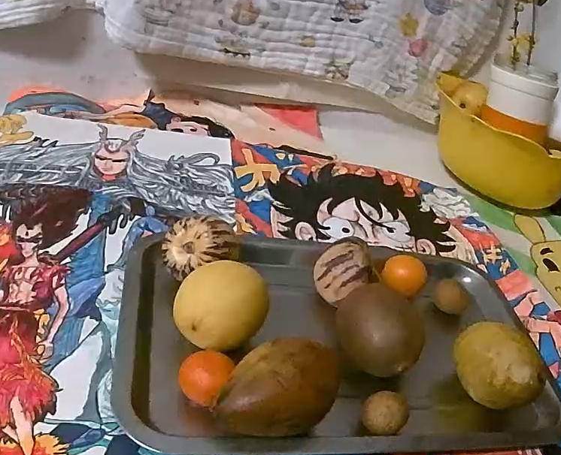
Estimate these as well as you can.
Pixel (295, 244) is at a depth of 43.5 cm.
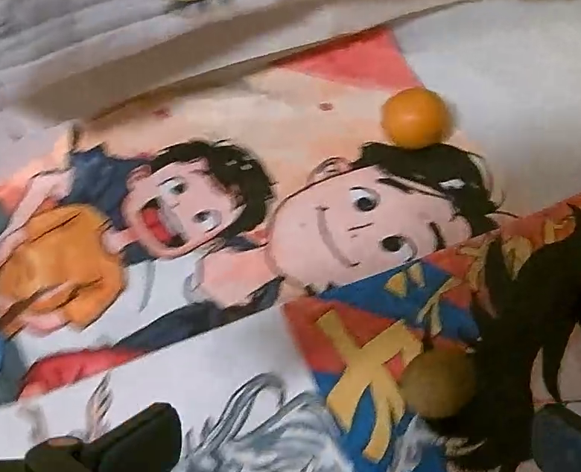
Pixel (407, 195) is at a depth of 27.0 cm.
